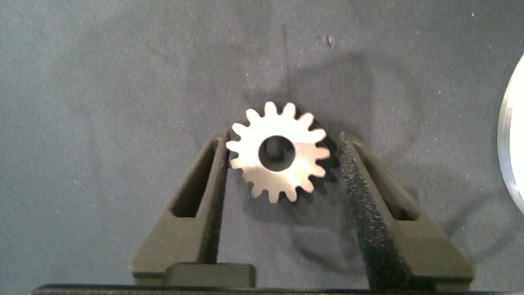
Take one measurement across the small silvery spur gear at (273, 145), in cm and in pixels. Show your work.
Physical size ≈ 4.3 cm
Edges: (247, 111), (310, 192)
Size in pixels = √((310 − 247)² + (192 − 111)²) = 103 px
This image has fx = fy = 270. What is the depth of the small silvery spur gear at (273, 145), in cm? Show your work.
Distance = focal length × physical size ÷ size in pixels = 270 × 4.3 ÷ 103 = 11.3 cm
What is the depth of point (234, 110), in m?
0.131
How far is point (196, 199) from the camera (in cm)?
8.8
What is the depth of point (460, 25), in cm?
11.5
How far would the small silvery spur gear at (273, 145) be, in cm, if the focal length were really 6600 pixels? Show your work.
Distance = focal length × physical size ÷ size in pixels = 6600 × 4.3 ÷ 103 = 275.5 cm
